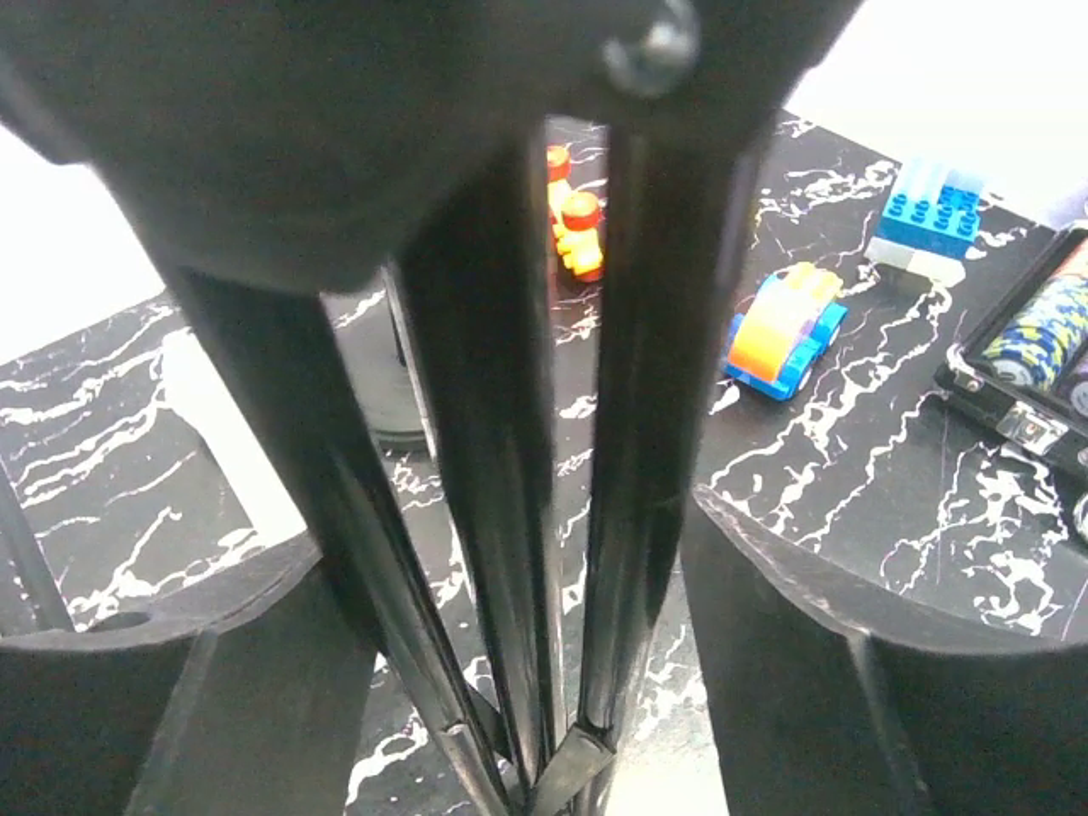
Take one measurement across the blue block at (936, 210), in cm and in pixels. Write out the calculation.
Physical size ≈ 6.2 cm
Edge pixels: (891, 195), (978, 224)
Size in the image = √((978 − 891)² + (224 − 195)²) = 92 px
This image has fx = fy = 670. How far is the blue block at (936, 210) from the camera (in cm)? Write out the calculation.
Distance from the camera = focal length × physical size / size in the image = 670 × 6.2 / 92 = 45.2 cm
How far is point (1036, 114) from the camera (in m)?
0.507
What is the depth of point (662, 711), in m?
0.305
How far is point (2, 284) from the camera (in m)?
0.469
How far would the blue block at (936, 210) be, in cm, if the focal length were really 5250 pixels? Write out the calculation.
Distance from the camera = focal length × physical size / size in the image = 5250 × 6.2 / 92 = 353.8 cm
